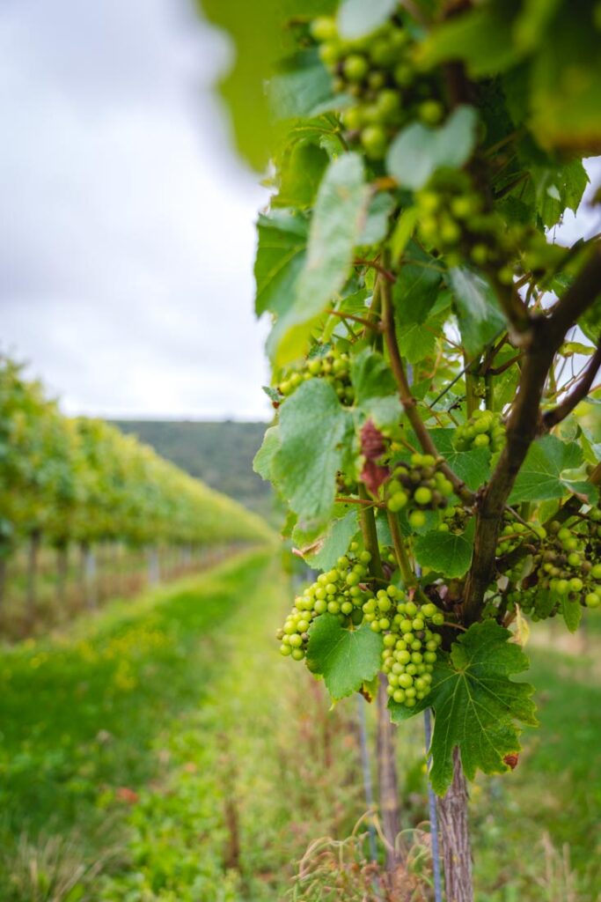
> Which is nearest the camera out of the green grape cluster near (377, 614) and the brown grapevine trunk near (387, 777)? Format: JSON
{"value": "green grape cluster"}
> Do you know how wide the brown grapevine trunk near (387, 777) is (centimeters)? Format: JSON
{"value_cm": 3.5}
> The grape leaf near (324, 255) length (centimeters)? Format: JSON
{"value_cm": 15.1}
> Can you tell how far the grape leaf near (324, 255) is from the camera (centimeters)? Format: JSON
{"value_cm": 51.0}
